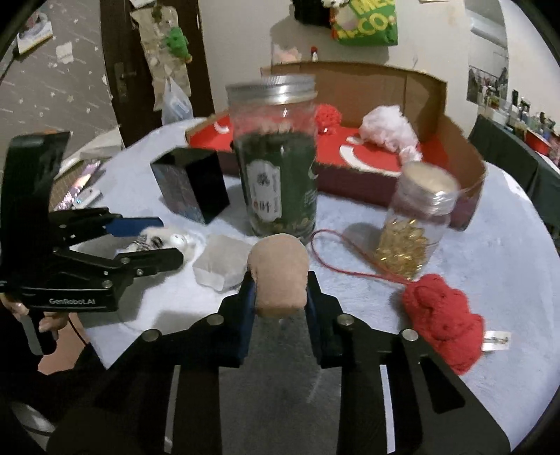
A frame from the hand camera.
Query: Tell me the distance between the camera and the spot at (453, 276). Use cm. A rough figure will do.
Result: 13
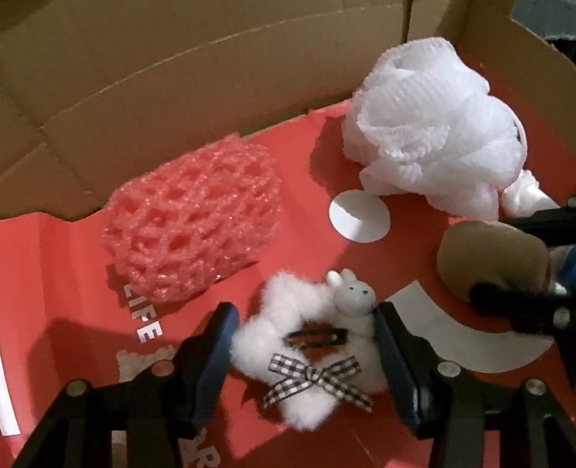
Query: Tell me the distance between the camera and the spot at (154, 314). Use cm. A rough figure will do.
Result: 14
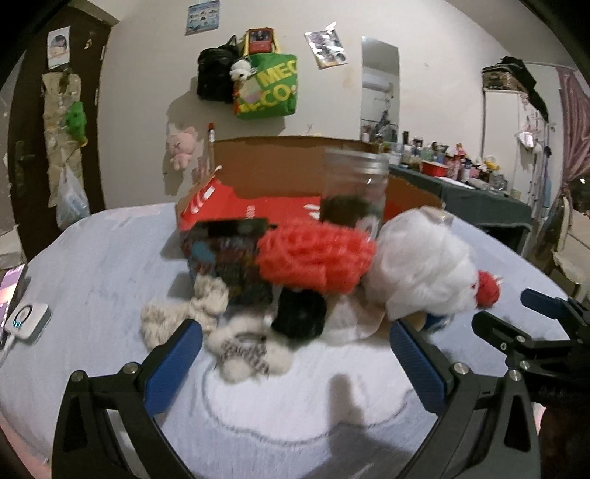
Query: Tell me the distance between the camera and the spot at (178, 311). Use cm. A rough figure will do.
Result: 16
